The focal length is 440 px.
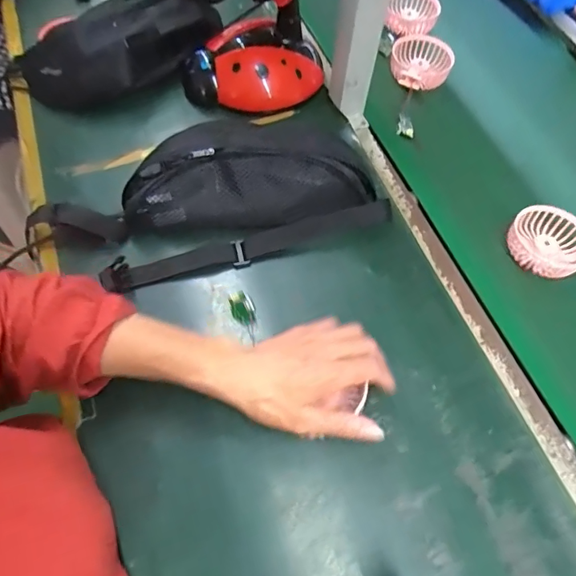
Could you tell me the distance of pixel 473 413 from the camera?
0.421m

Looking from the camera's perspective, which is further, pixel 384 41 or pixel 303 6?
pixel 384 41

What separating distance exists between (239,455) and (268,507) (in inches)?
2.04

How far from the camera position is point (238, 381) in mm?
360

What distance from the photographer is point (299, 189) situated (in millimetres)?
494

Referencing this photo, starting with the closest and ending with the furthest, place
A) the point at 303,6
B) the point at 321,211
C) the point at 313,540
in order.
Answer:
the point at 313,540 < the point at 321,211 < the point at 303,6

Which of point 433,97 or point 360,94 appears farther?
point 433,97

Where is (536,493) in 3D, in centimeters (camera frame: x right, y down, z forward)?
(22.1, 18.3, 38.7)

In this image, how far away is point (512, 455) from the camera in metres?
0.403

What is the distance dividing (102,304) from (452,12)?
3.005 ft

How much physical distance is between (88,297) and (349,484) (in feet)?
0.912

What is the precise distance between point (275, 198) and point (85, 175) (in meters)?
0.245

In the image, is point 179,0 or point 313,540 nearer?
point 313,540

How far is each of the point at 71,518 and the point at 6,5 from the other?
738mm

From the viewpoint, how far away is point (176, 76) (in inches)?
23.78

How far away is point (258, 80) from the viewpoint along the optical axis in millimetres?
599

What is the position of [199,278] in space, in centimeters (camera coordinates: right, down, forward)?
(-9.7, -1.1, 49.1)

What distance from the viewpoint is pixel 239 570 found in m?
0.364

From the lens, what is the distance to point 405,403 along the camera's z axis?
16.91 inches

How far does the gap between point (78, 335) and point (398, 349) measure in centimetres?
29.9

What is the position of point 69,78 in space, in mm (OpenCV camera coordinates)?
(-286, -275, 595)

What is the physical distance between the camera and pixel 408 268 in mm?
494

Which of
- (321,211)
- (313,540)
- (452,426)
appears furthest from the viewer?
(321,211)
